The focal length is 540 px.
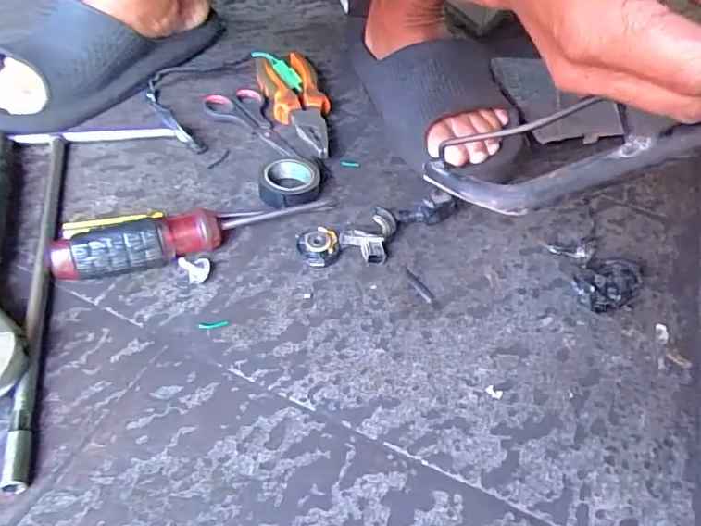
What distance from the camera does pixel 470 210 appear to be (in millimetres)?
438

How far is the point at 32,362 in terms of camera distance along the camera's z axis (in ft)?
0.973

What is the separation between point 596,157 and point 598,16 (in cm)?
8.8

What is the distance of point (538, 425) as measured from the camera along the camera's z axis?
1.026ft

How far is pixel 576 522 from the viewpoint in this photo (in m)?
0.276

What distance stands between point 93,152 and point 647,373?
1.443 ft

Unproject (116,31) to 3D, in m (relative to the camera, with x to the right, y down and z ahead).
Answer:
(-0.206, -0.204, 0.477)

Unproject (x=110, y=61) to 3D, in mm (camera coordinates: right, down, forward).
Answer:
(-208, -175, 471)

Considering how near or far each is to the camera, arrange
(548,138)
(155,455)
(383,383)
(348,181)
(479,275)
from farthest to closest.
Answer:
(548,138) > (348,181) > (479,275) > (383,383) > (155,455)

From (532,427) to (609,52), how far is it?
0.202 metres

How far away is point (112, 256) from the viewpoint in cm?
33.8

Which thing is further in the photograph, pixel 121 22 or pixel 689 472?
pixel 121 22

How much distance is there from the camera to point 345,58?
595mm

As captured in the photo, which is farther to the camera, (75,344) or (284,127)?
(284,127)

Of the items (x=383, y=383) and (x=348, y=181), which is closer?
(x=383, y=383)

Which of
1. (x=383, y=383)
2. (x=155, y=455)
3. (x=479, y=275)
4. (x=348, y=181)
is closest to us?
(x=155, y=455)

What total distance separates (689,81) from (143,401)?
11.72 inches

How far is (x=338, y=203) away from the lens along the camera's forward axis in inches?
16.89

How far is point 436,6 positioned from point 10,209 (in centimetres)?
38.7

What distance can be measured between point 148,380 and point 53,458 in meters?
0.059

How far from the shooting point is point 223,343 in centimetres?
33.0

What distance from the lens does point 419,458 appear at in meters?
0.292

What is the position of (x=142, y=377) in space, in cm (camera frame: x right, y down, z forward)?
(-11.9, 6.5, 30.9)
